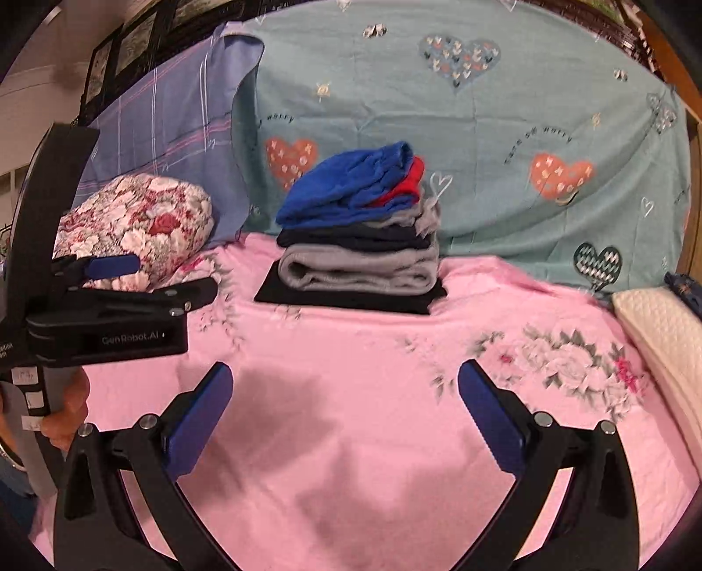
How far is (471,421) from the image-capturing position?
0.233 m

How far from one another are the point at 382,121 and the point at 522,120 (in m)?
0.290

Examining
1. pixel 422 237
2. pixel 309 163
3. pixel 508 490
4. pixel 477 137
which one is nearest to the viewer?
pixel 508 490

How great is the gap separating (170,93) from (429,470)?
3.559 ft

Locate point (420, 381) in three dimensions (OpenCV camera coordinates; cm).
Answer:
(8.3, 10.8, 28.9)

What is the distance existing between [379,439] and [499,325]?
25.8cm

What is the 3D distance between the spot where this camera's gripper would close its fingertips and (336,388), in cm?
17.2

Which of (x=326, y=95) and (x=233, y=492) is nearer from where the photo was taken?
(x=233, y=492)

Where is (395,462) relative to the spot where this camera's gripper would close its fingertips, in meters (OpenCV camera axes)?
(0.042, 0.120, 0.072)

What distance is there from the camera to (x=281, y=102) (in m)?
0.498

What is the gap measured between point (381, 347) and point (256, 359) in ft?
0.529

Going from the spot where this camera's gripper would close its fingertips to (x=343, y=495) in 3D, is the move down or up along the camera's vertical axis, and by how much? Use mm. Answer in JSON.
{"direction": "down", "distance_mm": 135}

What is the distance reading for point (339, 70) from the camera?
437 mm

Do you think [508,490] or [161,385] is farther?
[161,385]

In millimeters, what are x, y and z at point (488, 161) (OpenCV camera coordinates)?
(275, -244, 432)

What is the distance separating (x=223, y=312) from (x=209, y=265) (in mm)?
194

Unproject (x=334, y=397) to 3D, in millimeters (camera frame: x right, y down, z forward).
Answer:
(-13, 118, 272)

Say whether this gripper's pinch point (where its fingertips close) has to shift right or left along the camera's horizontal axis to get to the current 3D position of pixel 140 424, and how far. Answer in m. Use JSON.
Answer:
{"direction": "left", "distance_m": 0.066}

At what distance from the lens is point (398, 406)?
260 mm

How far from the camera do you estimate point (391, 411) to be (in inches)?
10.03

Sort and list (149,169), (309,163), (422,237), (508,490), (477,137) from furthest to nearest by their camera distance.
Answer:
(149,169)
(309,163)
(477,137)
(422,237)
(508,490)

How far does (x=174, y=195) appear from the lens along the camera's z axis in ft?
1.724

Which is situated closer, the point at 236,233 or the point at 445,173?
the point at 445,173

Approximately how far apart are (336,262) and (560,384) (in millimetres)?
357

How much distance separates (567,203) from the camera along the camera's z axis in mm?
406

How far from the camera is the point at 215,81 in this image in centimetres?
49.4

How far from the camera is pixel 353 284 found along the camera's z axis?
399 mm
